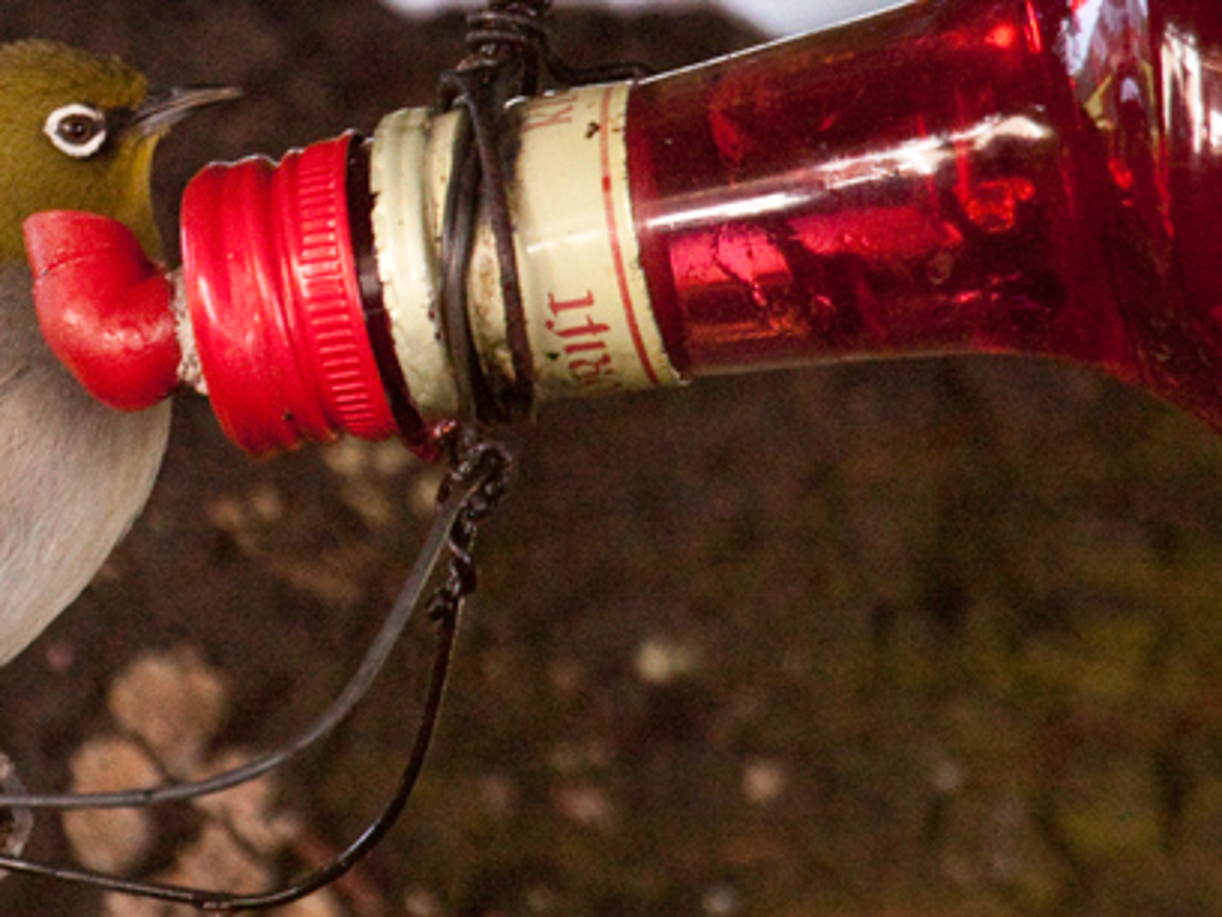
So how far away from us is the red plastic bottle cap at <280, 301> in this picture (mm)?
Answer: 246 millimetres
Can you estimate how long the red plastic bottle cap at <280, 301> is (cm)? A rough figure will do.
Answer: 3 centimetres
